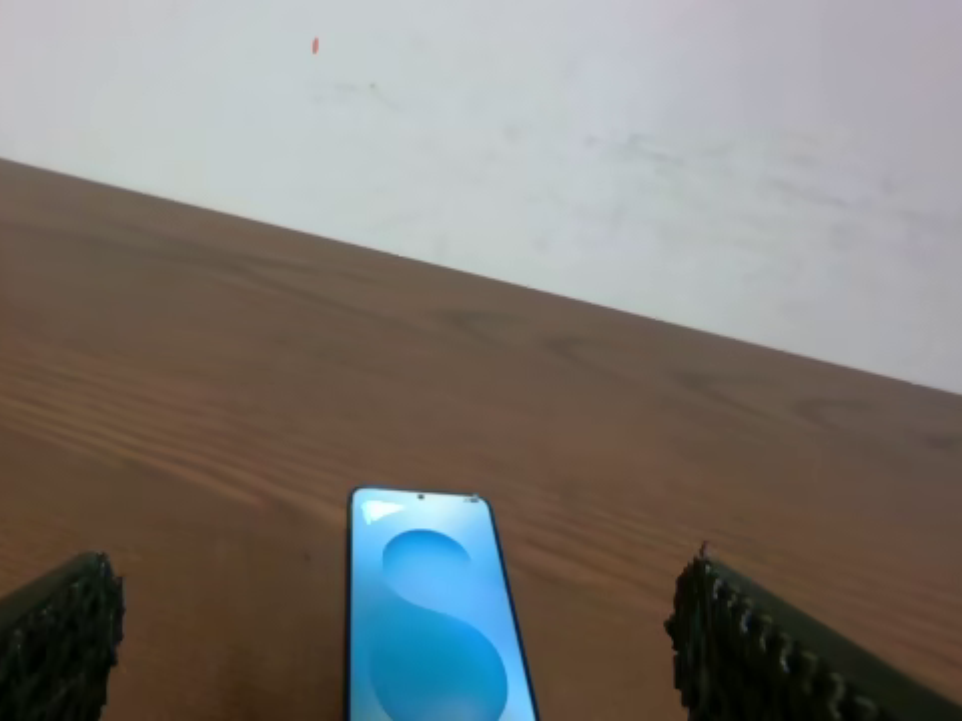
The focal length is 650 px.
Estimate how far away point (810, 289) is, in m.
0.582
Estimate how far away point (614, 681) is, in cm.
28.2
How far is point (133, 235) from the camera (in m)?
0.566
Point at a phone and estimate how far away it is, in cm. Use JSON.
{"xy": [435, 663], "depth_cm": 26.7}
